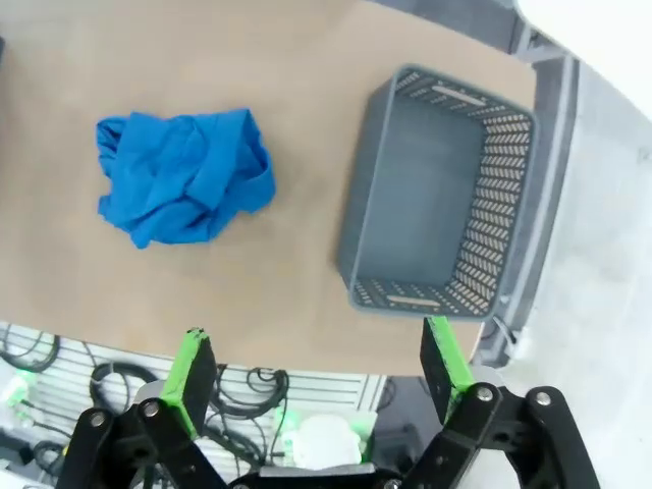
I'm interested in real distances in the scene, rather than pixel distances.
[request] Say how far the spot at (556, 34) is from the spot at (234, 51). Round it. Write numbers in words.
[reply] Sixty centimetres.
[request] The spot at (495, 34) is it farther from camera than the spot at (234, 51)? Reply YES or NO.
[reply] YES.
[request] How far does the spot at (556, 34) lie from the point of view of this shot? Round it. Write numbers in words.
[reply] Fifty-three centimetres.
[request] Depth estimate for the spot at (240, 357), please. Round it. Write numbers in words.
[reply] Fifty-seven centimetres.
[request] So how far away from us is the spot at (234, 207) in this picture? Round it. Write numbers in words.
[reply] Forty-nine centimetres.
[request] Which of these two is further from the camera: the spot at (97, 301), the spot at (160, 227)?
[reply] The spot at (97, 301).
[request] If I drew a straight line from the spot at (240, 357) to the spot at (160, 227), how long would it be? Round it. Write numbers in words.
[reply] Twenty-six centimetres.
